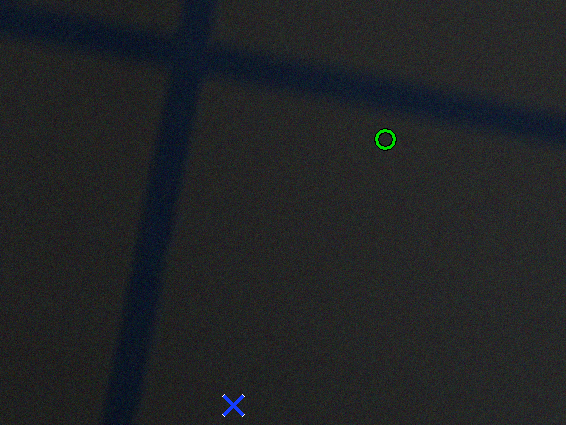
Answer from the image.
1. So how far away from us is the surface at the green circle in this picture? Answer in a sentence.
Looking through the camera, the surface at the green circle is about 29.6 cm away.
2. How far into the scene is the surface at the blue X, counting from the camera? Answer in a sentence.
Relative to the camera, the surface at the blue X sits at a depth of 30.1 cm.
